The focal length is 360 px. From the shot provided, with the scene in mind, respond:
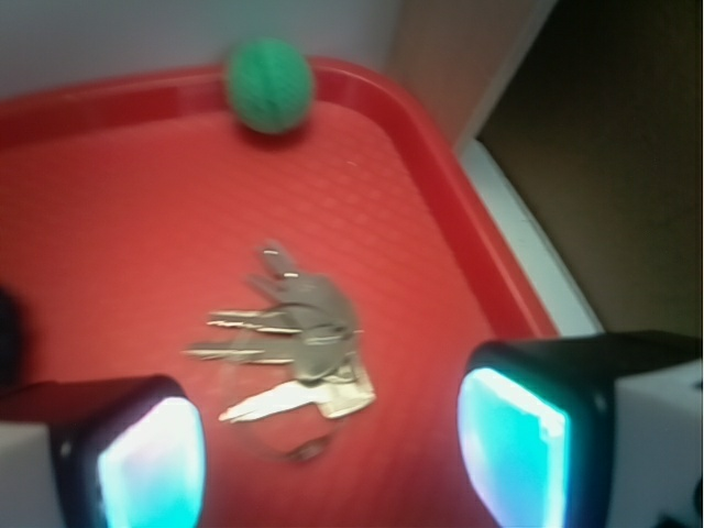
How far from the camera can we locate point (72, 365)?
12.2 cm

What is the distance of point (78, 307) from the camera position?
13.1cm

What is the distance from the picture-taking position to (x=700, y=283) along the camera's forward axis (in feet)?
0.418

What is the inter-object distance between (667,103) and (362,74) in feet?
0.444

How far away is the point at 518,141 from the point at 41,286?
0.231 meters

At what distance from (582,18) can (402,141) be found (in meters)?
0.093

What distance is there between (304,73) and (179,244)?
0.094 metres

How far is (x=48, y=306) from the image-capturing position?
129 mm

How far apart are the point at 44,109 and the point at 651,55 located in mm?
260

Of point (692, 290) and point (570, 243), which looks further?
point (570, 243)

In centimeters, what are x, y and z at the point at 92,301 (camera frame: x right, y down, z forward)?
(-9.1, 1.2, 13.3)

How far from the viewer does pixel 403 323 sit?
14.9 cm

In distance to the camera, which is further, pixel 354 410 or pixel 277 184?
pixel 277 184

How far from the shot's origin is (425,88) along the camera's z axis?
178 millimetres

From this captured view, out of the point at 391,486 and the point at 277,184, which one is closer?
the point at 391,486

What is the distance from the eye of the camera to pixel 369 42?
0.193 metres

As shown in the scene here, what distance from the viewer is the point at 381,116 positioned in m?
0.191

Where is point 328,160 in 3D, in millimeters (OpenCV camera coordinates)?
(-3, -54, 180)

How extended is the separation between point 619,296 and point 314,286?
0.142m

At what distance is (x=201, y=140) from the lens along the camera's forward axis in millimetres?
175

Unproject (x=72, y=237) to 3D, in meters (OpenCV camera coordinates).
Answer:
(-0.107, -0.013, 0.143)
